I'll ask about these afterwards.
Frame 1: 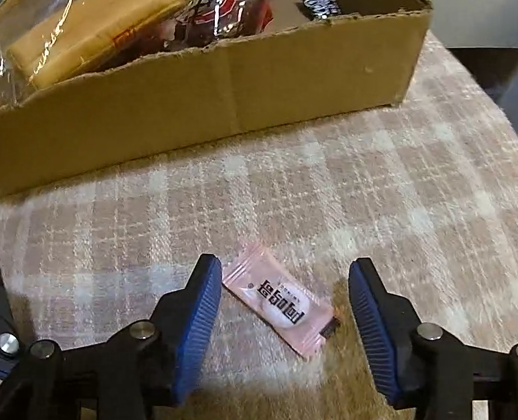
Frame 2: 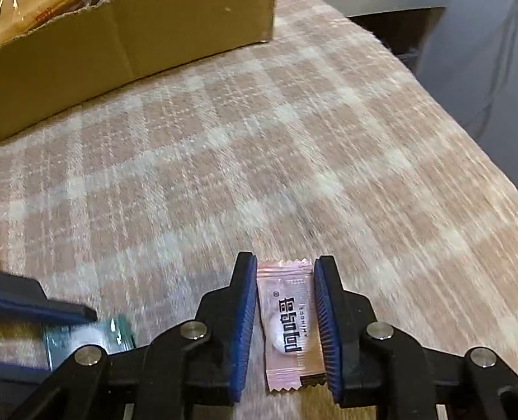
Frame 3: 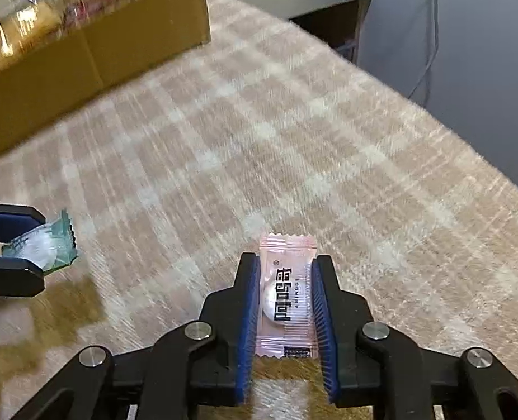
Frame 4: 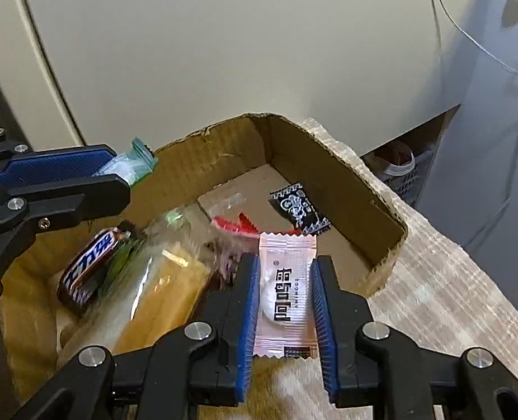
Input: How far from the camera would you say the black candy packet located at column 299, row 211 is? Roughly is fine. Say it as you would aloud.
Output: Two hundred seventy millimetres
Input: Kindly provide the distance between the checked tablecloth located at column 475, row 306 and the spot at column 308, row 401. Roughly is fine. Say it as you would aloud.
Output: One hundred thirty-eight millimetres
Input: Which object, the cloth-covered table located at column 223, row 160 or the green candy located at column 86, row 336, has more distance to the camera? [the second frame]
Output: The cloth-covered table
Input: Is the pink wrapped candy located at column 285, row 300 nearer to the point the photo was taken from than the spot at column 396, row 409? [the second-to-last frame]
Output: No
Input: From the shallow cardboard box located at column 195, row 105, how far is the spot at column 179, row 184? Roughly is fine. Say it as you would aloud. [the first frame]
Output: Thirty-nine millimetres
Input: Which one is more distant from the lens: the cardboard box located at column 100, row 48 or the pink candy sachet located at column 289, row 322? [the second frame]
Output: The cardboard box
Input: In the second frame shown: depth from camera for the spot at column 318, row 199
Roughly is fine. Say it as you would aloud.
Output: One hundred forty-eight millimetres
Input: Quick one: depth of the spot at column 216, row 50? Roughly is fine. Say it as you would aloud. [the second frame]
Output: Two hundred millimetres
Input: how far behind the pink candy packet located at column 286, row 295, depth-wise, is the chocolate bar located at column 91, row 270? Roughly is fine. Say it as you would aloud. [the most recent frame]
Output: Eighty-six millimetres
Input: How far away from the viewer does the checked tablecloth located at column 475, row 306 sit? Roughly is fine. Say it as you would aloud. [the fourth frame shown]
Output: Two hundred thirteen millimetres
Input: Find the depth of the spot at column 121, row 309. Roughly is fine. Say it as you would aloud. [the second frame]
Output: One hundred twenty-six millimetres
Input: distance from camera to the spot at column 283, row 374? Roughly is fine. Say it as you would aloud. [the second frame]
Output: One hundred ten millimetres
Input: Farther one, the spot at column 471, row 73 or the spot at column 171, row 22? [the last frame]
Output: The spot at column 471, row 73
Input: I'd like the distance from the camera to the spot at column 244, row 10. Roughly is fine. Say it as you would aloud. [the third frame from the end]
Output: One hundred eighty-three millimetres
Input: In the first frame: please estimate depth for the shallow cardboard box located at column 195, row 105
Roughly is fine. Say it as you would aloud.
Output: One hundred forty millimetres
